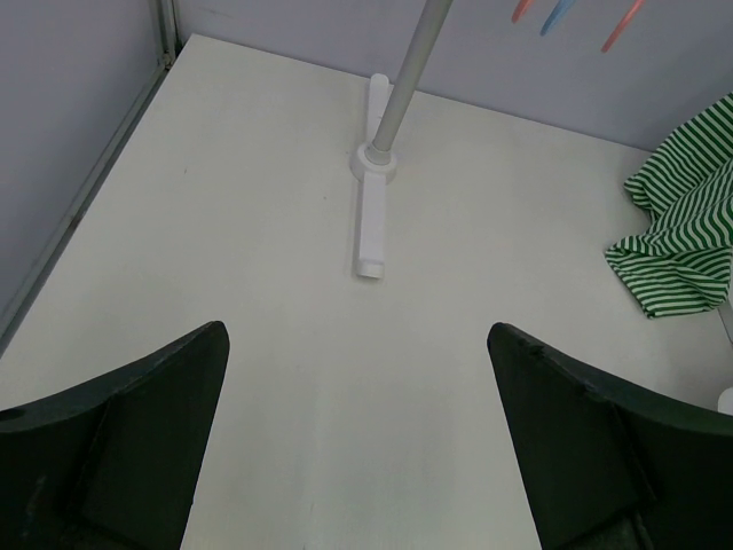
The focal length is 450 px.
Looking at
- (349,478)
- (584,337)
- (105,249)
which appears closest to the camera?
(349,478)

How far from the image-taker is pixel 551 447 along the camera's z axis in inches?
4.06

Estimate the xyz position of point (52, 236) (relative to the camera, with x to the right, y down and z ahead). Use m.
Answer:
(-0.346, -0.047, 0.484)

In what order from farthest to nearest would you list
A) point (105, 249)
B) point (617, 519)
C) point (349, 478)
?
point (105, 249), point (349, 478), point (617, 519)

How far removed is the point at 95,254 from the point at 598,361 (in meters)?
0.563

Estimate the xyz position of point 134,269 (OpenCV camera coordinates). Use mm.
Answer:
(-238, -10, 453)

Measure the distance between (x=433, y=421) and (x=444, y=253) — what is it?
0.210 metres

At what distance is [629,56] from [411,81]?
1.318ft

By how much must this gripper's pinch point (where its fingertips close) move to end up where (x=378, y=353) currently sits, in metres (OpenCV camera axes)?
(0.013, 0.057, 0.312)

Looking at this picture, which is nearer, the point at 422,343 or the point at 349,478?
the point at 349,478

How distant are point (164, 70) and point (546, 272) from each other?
629 mm

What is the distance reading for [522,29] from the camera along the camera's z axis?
0.636m

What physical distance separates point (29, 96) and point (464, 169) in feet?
1.695

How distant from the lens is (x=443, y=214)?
58.9 cm

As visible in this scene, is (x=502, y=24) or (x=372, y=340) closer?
(x=372, y=340)

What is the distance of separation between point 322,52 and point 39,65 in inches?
15.37

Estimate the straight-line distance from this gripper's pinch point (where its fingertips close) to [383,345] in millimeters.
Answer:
322

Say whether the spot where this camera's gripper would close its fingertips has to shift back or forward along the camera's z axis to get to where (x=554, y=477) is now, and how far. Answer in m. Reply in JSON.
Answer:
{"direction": "back", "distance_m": 0.047}

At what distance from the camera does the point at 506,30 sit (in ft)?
2.098

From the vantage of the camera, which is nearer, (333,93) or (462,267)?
(462,267)

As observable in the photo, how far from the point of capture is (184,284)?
17.93 inches

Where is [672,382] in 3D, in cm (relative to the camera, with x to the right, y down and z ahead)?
(36.1, 12.2, 52.4)

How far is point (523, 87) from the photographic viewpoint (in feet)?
2.338

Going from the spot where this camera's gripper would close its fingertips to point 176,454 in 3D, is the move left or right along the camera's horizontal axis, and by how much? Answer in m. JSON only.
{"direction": "left", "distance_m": 0.045}

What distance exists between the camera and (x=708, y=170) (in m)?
0.622

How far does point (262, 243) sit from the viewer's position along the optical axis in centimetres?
50.3

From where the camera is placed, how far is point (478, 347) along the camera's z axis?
19.31 inches
